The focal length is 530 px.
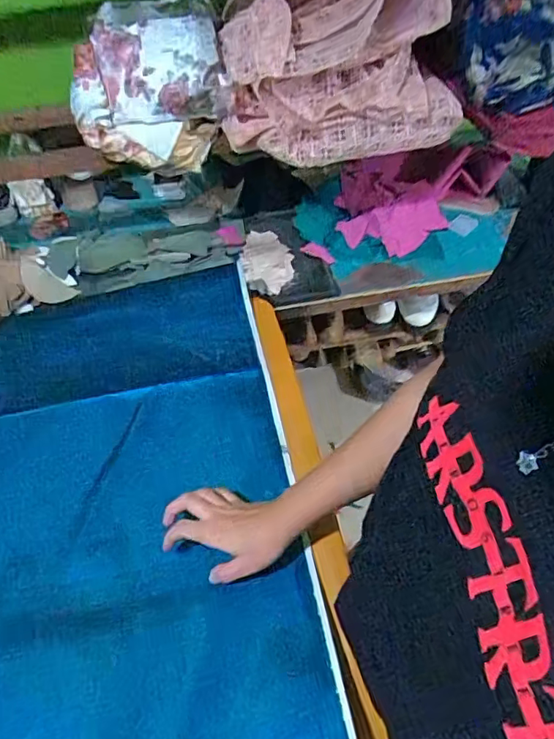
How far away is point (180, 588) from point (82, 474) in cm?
18.6

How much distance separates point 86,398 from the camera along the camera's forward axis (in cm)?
70.4

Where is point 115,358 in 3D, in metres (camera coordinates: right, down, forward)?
(-0.231, -0.016, 0.756)

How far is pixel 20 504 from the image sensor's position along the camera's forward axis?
62.1 cm

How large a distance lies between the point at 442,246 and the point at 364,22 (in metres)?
0.45

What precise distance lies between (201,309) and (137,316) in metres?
0.10

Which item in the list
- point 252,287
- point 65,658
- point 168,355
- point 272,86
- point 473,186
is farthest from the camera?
point 473,186

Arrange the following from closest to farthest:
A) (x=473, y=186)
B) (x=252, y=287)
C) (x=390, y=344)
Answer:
(x=252, y=287) < (x=473, y=186) < (x=390, y=344)

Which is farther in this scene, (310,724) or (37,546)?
(37,546)

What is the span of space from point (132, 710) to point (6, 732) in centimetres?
11.3

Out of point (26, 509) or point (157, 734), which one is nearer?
point (157, 734)

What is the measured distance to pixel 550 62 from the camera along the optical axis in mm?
710

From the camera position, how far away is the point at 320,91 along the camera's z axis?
707mm

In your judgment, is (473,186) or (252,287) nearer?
(252,287)

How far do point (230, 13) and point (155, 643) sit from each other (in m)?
0.79

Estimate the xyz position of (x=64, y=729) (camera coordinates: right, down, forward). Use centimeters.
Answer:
(-19.2, 32.6, 47.2)

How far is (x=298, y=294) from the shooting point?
946 mm

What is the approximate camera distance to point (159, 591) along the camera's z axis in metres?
0.56

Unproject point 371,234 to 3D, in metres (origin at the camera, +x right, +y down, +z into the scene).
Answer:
(0.179, -0.256, 1.003)

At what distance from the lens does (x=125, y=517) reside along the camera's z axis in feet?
2.02

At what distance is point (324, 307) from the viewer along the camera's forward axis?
0.98 meters

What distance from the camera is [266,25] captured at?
666mm

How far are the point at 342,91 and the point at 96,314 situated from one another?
0.47 meters
